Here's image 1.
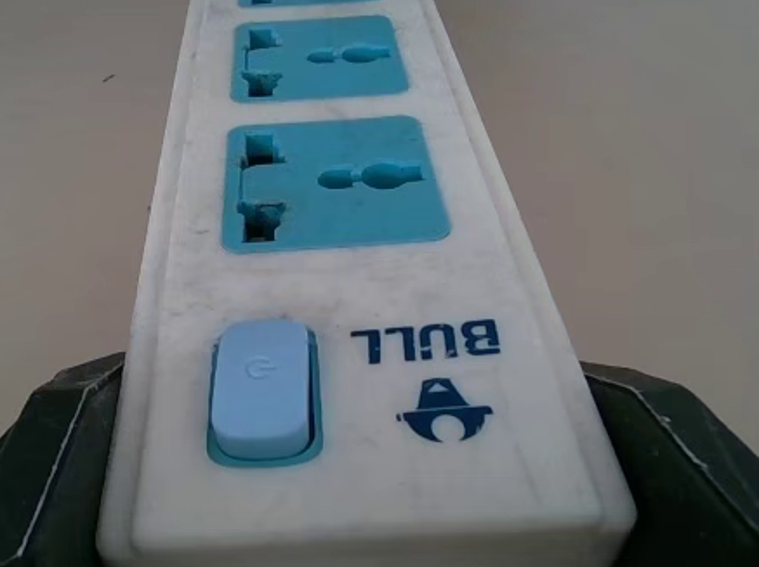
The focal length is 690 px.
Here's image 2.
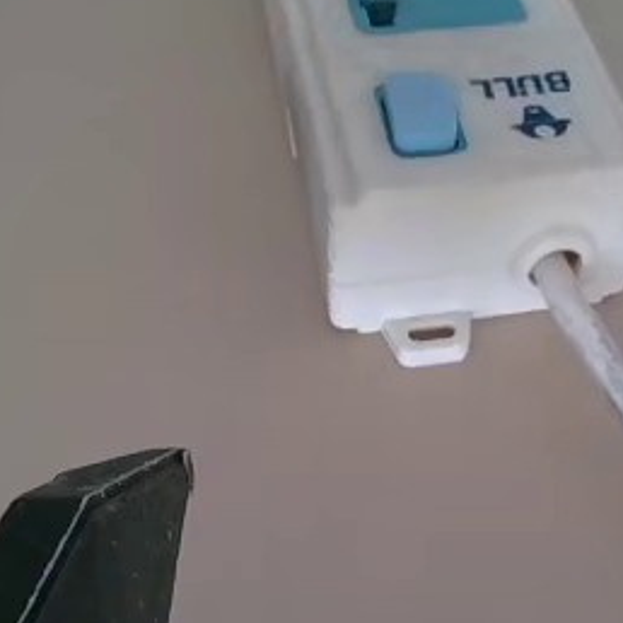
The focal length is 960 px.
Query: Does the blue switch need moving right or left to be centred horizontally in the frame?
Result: Left
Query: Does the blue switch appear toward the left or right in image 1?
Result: Left
